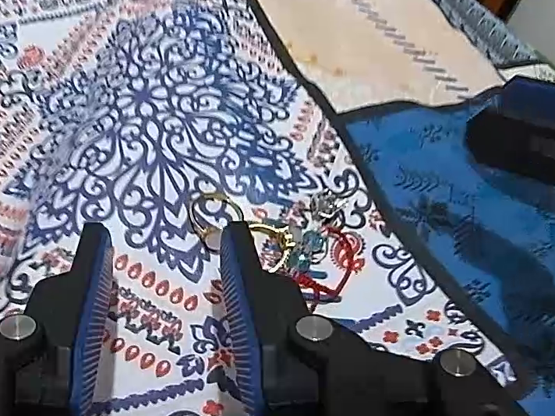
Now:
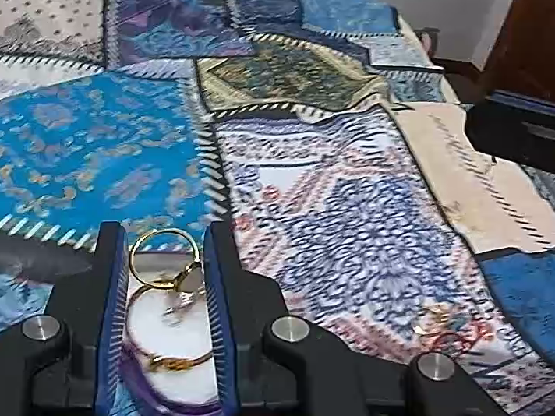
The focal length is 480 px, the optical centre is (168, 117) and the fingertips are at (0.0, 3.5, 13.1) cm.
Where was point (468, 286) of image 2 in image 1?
[318, 169]
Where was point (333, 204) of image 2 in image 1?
[102, 58]
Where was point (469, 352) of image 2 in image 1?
[321, 293]
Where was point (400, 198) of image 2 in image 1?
[199, 36]
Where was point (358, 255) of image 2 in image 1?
[111, 135]
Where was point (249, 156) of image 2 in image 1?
[8, 12]
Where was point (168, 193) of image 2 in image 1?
out of view
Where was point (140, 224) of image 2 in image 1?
out of view
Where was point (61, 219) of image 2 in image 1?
out of view
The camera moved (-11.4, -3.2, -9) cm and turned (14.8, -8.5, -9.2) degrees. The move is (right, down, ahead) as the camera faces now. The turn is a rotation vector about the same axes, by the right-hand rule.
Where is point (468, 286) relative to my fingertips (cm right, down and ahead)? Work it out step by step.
Same point in image 1: (318, 169)
Lens distortion: too large to triangulate
Depth by eye ≈ 24.6 cm
Right of the camera ≈ 18.9 cm
Down from the camera ≈ 10.6 cm
Offset = (right, down, depth) - fingertips = (18.9, 10.6, 24.6) - (0.0, 3.5, 13.1) = (18.9, 7.1, 11.5) cm
Is that point where the fingertips would close? no
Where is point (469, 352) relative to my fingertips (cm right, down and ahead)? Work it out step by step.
Same point in image 1: (321, 293)
Lens distortion: too large to triangulate
Depth by eye ≈ 20.3 cm
Right of the camera ≈ 16.6 cm
Down from the camera ≈ 13.0 cm
Offset = (right, down, depth) - fingertips = (16.6, 13.0, 20.3) - (0.0, 3.5, 13.1) = (16.6, 9.5, 7.2) cm
Is that point where the fingertips would close? no
